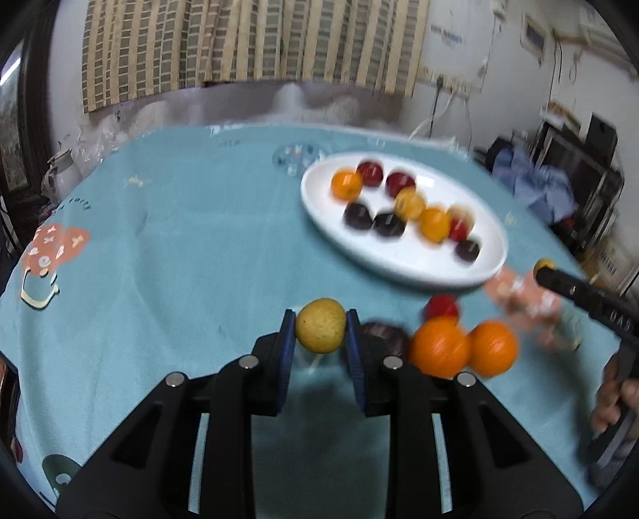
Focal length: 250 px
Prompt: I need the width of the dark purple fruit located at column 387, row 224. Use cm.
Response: 3.3 cm

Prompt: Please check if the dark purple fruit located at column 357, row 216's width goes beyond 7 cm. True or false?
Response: false

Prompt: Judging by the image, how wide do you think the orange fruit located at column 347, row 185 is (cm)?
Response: 3.6 cm

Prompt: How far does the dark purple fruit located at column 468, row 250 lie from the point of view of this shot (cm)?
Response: 22.2 cm

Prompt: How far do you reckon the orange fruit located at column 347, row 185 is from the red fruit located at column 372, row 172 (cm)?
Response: 5.9 cm

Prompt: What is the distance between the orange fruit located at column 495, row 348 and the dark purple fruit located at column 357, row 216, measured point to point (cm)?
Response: 17.1 cm

